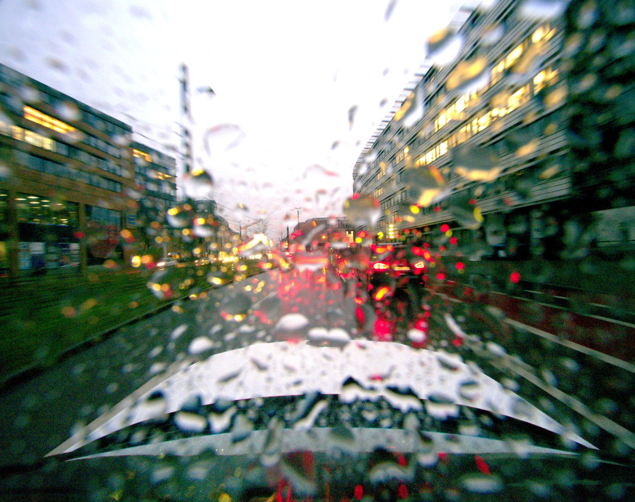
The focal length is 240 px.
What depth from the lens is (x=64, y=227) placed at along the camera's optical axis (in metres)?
34.3

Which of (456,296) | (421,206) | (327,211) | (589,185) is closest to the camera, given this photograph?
(456,296)

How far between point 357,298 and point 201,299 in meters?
5.13

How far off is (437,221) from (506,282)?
473 inches

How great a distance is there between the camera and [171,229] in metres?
42.8

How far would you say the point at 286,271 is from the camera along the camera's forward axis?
2217 cm

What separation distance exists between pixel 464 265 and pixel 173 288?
62.9ft

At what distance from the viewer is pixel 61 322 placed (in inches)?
219

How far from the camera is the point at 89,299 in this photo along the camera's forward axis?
9.70 meters

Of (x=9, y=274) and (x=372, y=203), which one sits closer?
(x=9, y=274)

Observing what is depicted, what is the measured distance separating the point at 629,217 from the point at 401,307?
45.4 m

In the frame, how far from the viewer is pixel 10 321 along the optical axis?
604 cm

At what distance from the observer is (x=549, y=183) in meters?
17.1

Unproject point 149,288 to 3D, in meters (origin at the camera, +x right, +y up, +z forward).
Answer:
(-8.47, -1.88, 11.64)

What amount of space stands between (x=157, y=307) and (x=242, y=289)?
3.49 metres

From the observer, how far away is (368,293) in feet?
24.6

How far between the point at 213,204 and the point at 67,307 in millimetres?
7466

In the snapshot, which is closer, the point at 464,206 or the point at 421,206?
the point at 464,206

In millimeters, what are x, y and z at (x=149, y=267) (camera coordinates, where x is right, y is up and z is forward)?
(-18161, -1853, 24950)

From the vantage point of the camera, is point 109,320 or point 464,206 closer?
point 109,320

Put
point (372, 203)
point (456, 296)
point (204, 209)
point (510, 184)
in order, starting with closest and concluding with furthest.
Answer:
point (456, 296) < point (204, 209) < point (510, 184) < point (372, 203)

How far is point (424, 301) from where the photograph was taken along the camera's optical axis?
23.6ft

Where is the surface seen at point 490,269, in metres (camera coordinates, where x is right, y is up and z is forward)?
(10.74, -1.26, 15.13)
